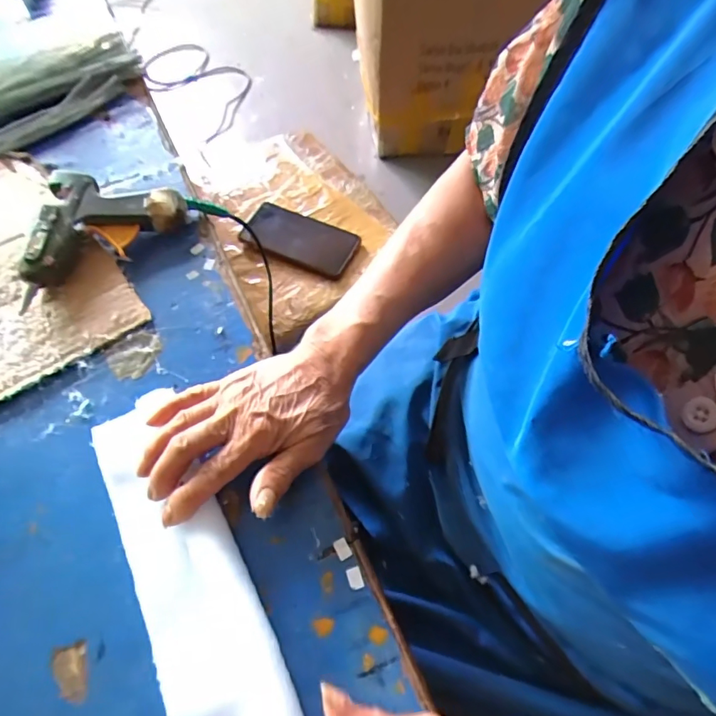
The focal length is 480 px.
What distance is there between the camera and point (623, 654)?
0.812 ft

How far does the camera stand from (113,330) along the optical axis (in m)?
0.374

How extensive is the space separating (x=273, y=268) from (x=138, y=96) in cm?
25.2

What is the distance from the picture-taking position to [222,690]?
26.0cm

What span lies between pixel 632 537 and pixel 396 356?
10.86 inches

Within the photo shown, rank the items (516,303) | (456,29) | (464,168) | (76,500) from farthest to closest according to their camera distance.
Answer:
(456,29) > (464,168) > (76,500) > (516,303)

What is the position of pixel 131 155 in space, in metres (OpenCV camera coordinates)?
(-0.231, -0.207, 0.485)

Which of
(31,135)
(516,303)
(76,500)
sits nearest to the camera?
(516,303)

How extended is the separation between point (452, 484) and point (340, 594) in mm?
113

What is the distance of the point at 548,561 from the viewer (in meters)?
0.255

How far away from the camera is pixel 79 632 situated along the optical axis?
0.923ft

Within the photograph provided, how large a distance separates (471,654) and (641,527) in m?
0.234

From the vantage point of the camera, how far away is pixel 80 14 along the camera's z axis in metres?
0.715

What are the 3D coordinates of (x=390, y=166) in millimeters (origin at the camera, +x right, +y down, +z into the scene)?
(96, -558, 1385)

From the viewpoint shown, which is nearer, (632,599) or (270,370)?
(632,599)

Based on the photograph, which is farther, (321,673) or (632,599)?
(321,673)

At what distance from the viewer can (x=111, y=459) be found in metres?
0.322

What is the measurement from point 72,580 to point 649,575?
1.032 ft

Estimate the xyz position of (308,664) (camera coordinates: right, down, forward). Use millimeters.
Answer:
(-28, 177, 274)

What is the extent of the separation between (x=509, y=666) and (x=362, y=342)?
9.99 inches

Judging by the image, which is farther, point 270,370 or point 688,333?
point 270,370

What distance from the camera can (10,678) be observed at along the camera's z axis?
10.63 inches

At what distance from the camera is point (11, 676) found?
0.888 ft
